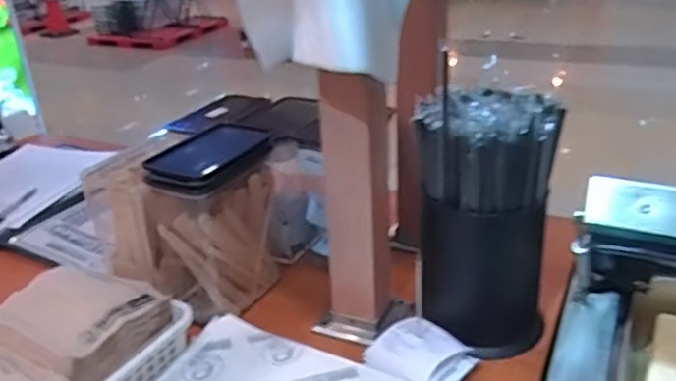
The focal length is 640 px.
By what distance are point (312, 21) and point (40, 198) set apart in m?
0.721

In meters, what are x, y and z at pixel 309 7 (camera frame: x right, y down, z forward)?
(-0.022, -0.141, 0.494)

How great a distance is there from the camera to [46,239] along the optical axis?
0.905m

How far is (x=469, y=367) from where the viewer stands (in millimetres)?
589

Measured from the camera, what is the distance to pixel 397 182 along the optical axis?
841 millimetres

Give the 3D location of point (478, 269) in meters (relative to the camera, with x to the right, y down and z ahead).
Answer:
(0.137, 0.077, 0.627)

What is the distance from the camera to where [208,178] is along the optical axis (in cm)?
64.1

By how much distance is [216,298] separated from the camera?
0.716 meters

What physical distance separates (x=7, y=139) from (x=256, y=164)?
2.543 ft

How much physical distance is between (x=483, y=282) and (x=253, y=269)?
27.0 cm

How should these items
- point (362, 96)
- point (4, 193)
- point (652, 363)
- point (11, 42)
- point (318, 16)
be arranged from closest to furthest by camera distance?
point (318, 16)
point (362, 96)
point (652, 363)
point (4, 193)
point (11, 42)

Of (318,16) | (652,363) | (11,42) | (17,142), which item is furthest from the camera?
(11,42)

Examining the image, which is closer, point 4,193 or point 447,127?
point 447,127

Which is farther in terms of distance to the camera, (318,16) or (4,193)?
(4,193)

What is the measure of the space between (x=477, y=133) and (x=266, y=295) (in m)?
0.343

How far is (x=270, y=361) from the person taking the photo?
0.638 meters

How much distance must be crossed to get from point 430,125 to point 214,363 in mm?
318

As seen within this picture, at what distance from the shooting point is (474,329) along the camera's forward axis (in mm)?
640

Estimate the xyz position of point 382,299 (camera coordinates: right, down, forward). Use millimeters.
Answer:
(49, 120, 704)

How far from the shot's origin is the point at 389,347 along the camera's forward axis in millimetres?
633

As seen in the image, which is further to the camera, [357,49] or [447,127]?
[447,127]

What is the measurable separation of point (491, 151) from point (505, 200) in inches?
2.02

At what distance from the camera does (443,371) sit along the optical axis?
59.0 cm
